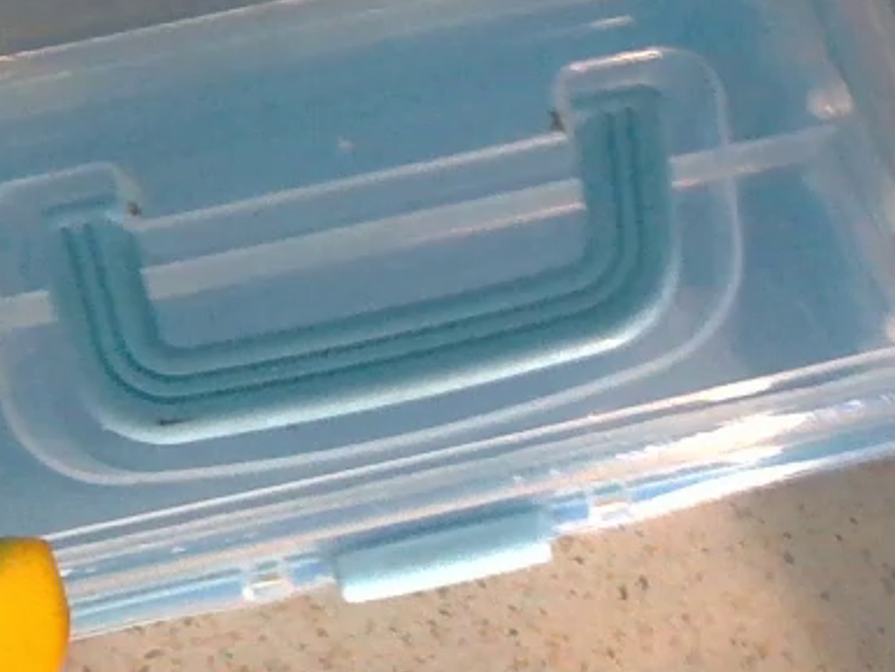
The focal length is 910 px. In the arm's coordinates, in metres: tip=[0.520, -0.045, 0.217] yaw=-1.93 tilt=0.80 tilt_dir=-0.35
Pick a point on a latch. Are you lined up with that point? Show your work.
Latch: pixel (442, 559)
Where the gripper would land, going straight down: (516, 576)
Gap right in the image ≈ -0.016 m
Gap up in the image ≈ 0.004 m
Image right, in the arm's axes = (cos(yaw), sin(yaw)) = (cos(-1.93), sin(-1.93)) = (-0.352, -0.936)
Image up, in the arm's axes = (-sin(yaw), cos(yaw)) = (0.936, -0.352)
Move = gap right × image right + gap up × image up = -0.016 × (-0.352, -0.936) + 0.004 × (0.936, -0.352) = (0.009, 0.014) m
Goal = tip + move = (0.520, -0.045) + (0.009, 0.014) = (0.529, -0.031) m
Length of the move = √(0.009² + 0.014²) = 0.017 m
Lined up (within 0.02 m)? 0.017 < 0.02, so yes
